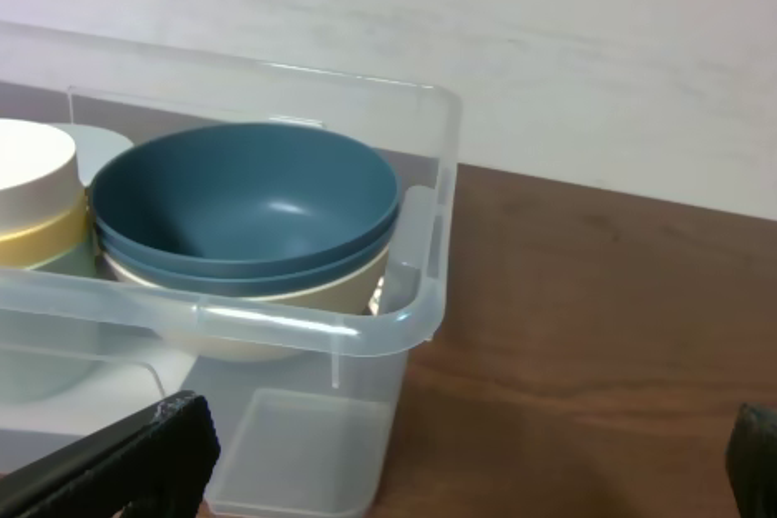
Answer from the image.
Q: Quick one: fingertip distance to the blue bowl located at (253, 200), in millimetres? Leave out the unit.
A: 319
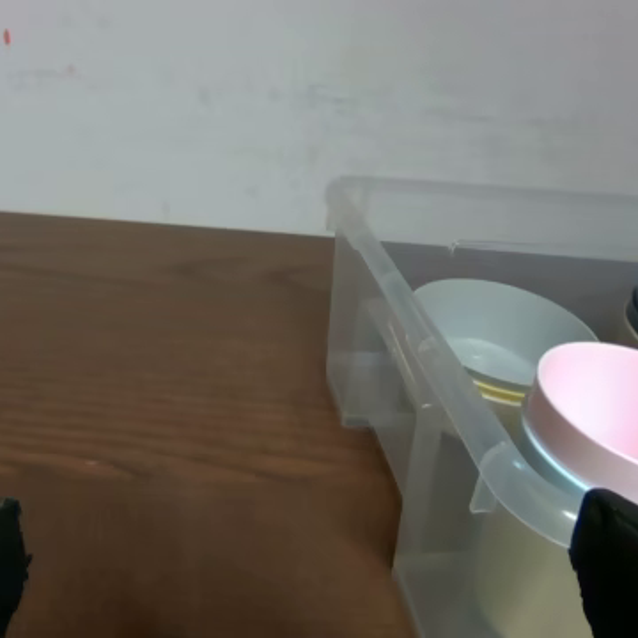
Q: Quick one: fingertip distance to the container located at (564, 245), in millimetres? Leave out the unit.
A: 379
